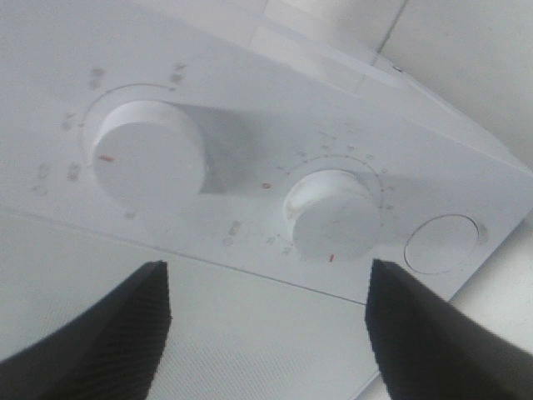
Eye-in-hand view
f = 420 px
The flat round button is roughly 1.4 inches across.
